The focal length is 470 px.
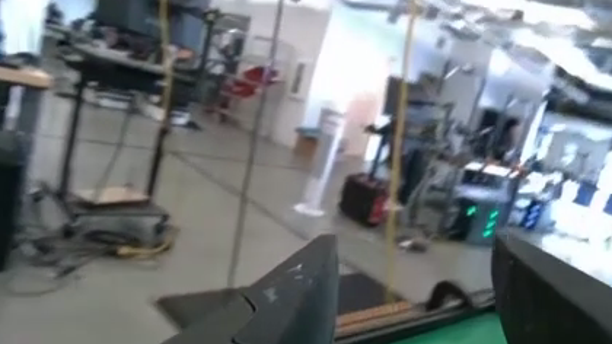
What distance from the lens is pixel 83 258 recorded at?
2.485 metres

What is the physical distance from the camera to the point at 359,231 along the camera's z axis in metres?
4.150

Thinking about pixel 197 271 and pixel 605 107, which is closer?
pixel 197 271

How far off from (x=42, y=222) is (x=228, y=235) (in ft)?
3.461

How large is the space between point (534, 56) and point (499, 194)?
163.0 cm

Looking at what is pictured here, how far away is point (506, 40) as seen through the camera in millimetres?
5128

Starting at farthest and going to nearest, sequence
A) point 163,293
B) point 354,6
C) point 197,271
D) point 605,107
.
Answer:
point 354,6 → point 605,107 → point 197,271 → point 163,293

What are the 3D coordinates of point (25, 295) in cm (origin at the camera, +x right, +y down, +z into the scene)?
(-112.4, 50.0, 205.6)

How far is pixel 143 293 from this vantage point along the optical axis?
2275 millimetres

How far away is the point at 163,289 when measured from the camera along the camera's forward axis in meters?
2.367

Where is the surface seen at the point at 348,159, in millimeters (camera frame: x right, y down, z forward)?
(523, -146, 5587)

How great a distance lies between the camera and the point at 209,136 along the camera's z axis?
6.224 metres

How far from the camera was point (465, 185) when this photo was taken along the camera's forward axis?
4.816 m

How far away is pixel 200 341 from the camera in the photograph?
0.205 feet

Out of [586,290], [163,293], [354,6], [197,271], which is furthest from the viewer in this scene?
[354,6]

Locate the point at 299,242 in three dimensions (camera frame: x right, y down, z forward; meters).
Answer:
(-0.037, 0.517, 3.478)

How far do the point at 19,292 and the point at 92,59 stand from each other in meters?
1.209

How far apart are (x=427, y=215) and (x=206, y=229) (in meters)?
2.480

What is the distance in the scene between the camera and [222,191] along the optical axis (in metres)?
4.250

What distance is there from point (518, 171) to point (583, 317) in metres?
5.564

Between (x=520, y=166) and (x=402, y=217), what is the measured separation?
1647mm

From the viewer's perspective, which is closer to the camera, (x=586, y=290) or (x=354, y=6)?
(x=586, y=290)

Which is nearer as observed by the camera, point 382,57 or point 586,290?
point 586,290
